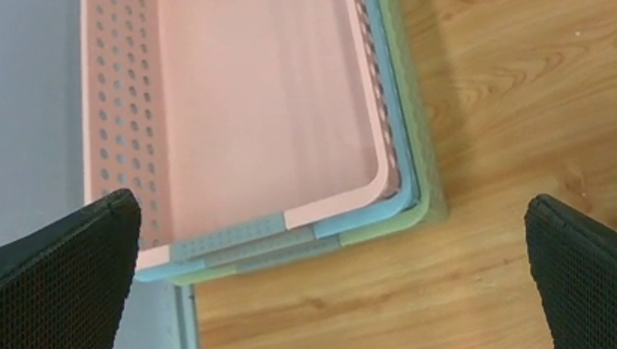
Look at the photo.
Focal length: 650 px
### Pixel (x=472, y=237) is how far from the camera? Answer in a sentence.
Pixel (x=472, y=237) lies at roughly 0.466 meters from the camera.

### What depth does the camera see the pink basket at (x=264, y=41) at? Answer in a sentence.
Seen from the camera, the pink basket at (x=264, y=41) lies at a depth of 0.500 meters.

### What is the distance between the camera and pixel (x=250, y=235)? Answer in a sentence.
Along the camera's viewing axis, pixel (x=250, y=235) is 0.368 meters out.

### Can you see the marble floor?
No.

